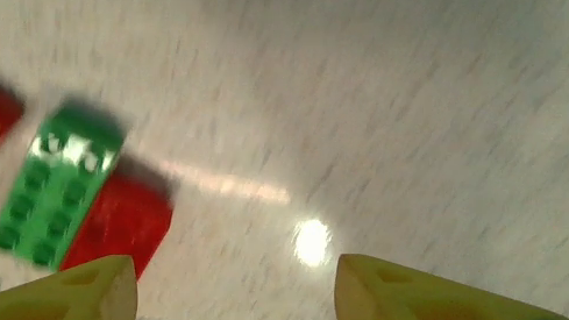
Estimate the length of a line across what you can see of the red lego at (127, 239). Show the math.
Physical size ≈ 3.2 cm
Endpoints: (86, 216), (153, 253)
Size in the image = √((153 − 86)² + (253 − 216)²) = 77 px
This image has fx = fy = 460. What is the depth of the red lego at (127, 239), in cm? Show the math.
Depth = focal length × physical size ÷ size in the image = 460 × 3.2 ÷ 77 = 19.1 cm
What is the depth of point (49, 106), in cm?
19.2
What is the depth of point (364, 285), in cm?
7.6
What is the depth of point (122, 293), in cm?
8.3
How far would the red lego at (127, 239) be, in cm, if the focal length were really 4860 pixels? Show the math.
Depth = focal length × physical size ÷ size in the image = 4860 × 3.2 ÷ 77 = 202.0 cm
